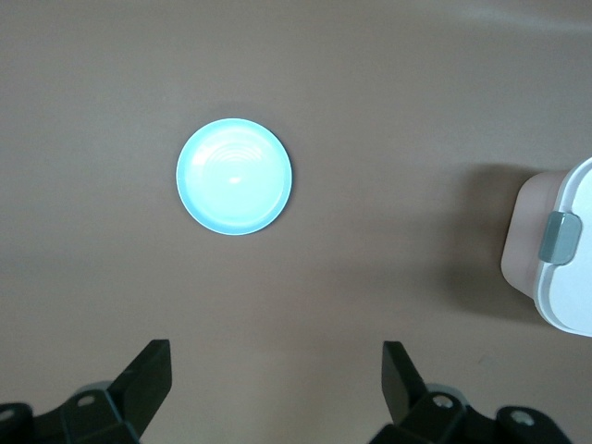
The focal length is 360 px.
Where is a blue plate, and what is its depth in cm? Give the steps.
Location: (233, 166)
Opposite edges: (234, 118), (234, 234)
Size in pixels = 234 - 118 = 116 px
True size: about 18.4 cm
Depth = focal length * true size / size in pixels = 360 * 18.4 / 116 = 57.1 cm
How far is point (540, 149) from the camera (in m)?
0.580
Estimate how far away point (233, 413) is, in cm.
64.5
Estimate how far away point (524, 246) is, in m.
0.525
